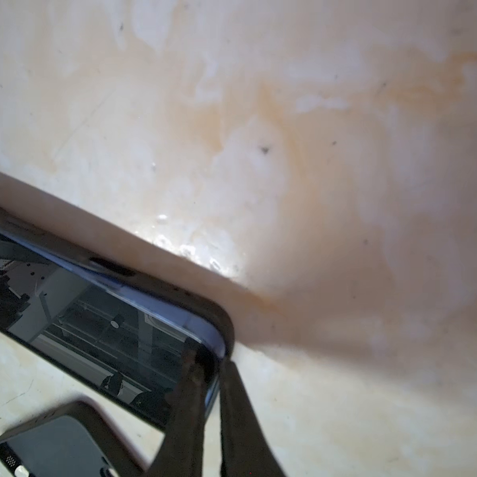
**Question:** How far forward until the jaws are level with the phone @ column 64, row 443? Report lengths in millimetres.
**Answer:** 40mm

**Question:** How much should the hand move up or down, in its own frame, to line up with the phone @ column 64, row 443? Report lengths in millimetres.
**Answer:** down by 111mm

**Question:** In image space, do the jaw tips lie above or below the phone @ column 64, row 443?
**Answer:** above

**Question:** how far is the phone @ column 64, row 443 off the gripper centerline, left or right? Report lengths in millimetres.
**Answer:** left by 97mm

